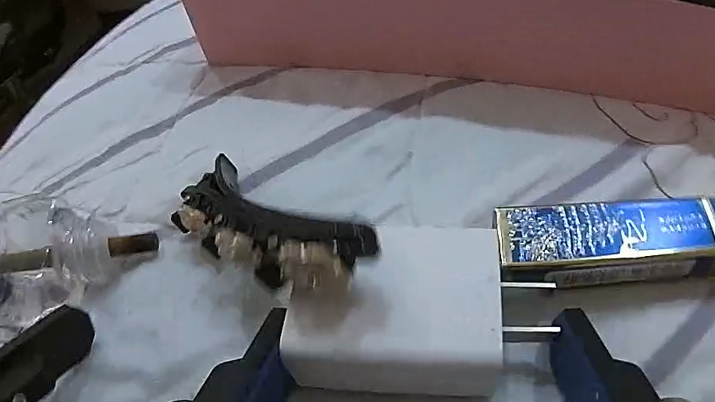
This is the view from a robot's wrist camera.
(1) The white charger at [399, 311] less wide than 60 millimetres?
[A] No [B] Yes
Solution: B
